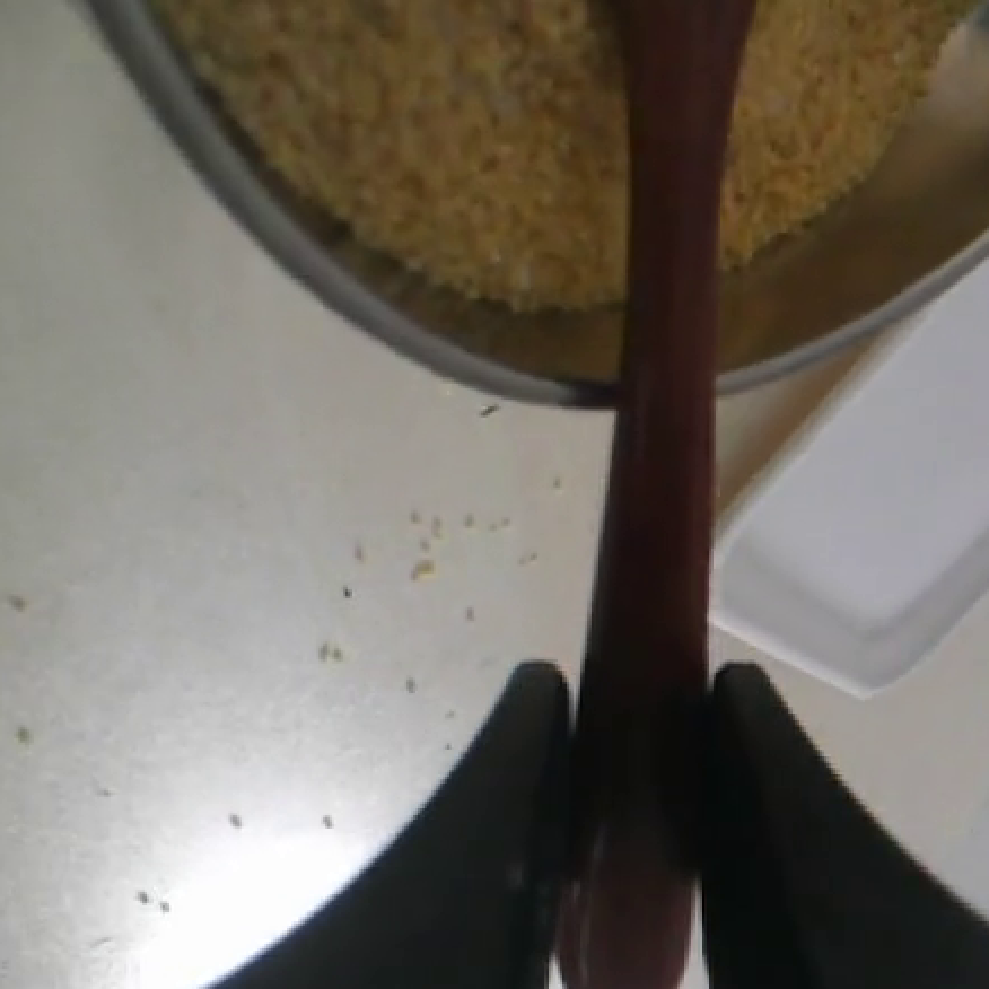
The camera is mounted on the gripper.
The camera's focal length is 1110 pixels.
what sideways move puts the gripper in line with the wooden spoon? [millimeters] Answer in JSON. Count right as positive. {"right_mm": 4}
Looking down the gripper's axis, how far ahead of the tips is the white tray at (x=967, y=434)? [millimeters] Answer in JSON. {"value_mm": 215}
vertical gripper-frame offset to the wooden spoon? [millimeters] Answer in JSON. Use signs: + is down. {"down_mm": -74}
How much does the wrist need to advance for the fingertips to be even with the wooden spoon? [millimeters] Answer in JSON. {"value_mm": 5}
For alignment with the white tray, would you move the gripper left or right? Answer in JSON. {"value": "right"}
